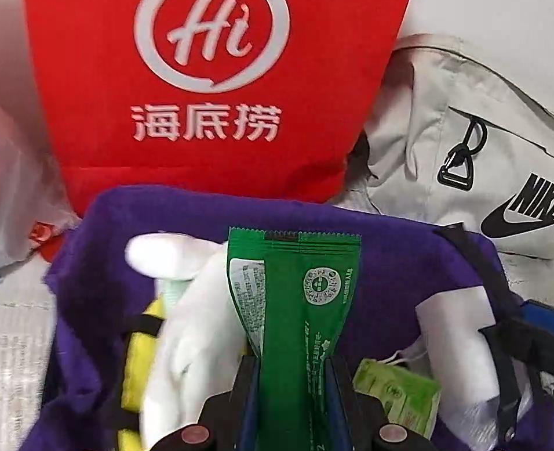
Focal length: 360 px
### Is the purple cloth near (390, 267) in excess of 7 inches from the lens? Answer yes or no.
Yes.

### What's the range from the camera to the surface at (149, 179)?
Around 9.9 inches.

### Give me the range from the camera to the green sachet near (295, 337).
Around 4.5 inches.

